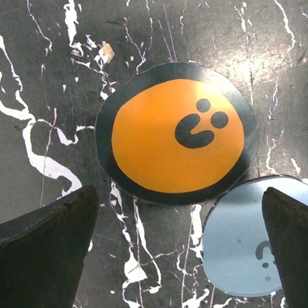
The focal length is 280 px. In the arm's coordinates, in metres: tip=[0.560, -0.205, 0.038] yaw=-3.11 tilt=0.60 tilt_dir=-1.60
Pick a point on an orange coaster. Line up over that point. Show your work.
Orange coaster: pixel (176, 142)
Going straight down, the gripper lands at: (178, 178)
Gap right in the image ≈ -0.001 m
Gap up in the image ≈ 0.023 m
Image right, in the arm's axes = (cos(yaw), sin(yaw)) = (cos(-3.11), sin(-3.11)) = (-1.000, -0.032)
Image up, in the arm's axes = (-sin(yaw), cos(yaw)) = (0.032, -1.000)
Move = gap right · image right + gap up · image up = -0.001 · (-1.000, -0.032) + 0.023 · (0.032, -1.000) = (0.002, -0.023) m
Goal = tip + move = (0.560, -0.205) + (0.002, -0.023) = (0.562, -0.228) m
Distance to move = √(0.002² + (-0.023)²) = 0.023 m
Lined up before moving (within 0.02 m)? 0.023 ≥ 0.02, so no
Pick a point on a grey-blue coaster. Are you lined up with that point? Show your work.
Grey-blue coaster: pixel (240, 246)
Going straight down, the gripper lands at: (178, 178)
Gap right in the image ≈ 0.039 m
Gap up in the image ≈ -0.048 m
Image right, in the arm's axes = (cos(yaw), sin(yaw)) = (cos(-3.11), sin(-3.11)) = (-1.000, -0.032)
Image up, in the arm's axes = (-sin(yaw), cos(yaw)) = (0.032, -1.000)
Move = gap right · image right + gap up · image up = 0.039 · (-1.000, -0.032) + (-0.048) · (0.032, -1.000) = (-0.041, 0.047) m
Goal = tip + move = (0.560, -0.205) + (-0.041, 0.047) = (0.519, -0.158) m
Distance to move = √((-0.041)² + 0.047²) = 0.062 m
Lined up (within 0.02 m)? 0.062 ≥ 0.02, so no
